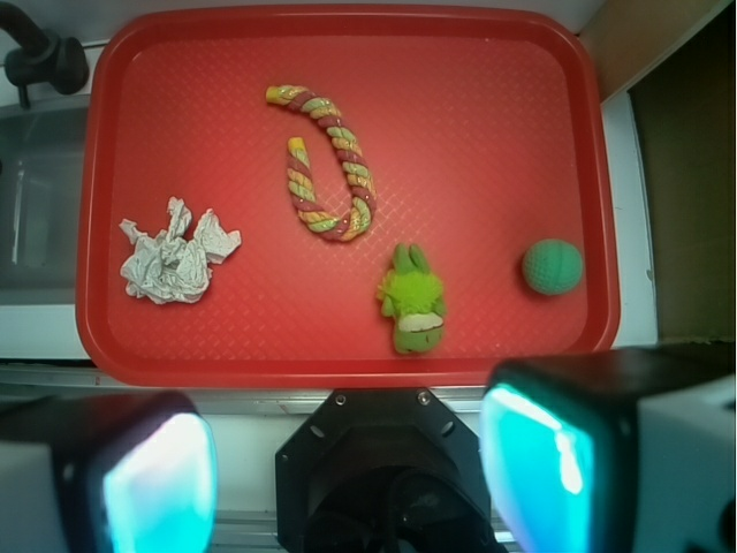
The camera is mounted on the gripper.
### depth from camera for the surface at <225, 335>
11.0 inches

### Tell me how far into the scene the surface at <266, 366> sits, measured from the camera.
10.8 inches

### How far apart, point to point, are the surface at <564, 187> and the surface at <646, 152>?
3.1 inches

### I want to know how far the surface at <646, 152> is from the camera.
11.3 inches

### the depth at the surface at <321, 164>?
11.4 inches

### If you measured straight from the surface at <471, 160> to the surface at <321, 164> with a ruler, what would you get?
4.5 inches

